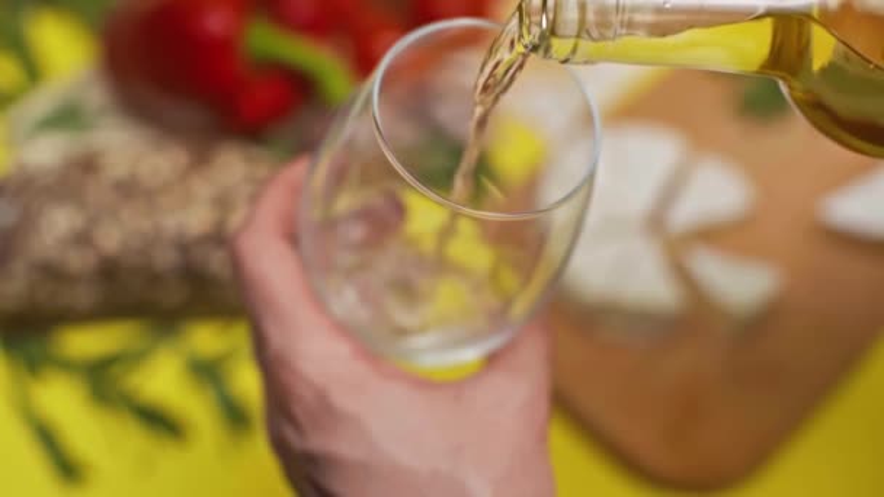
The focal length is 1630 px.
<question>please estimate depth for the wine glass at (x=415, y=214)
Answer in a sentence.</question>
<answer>The wine glass at (x=415, y=214) lies at roughly 46.0 cm from the camera.</answer>
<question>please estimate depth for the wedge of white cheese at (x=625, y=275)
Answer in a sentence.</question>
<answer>The wedge of white cheese at (x=625, y=275) lies at roughly 57.2 cm from the camera.</answer>
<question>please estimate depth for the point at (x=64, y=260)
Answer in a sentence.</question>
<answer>The point at (x=64, y=260) lies at roughly 57.2 cm from the camera.</answer>
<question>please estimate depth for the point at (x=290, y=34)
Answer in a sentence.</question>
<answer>The point at (x=290, y=34) lies at roughly 61.4 cm from the camera.</answer>
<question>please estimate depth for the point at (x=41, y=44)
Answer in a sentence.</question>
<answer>The point at (x=41, y=44) lies at roughly 64.3 cm from the camera.</answer>
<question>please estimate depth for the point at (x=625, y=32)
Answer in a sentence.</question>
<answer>The point at (x=625, y=32) lies at roughly 36.5 cm from the camera.</answer>
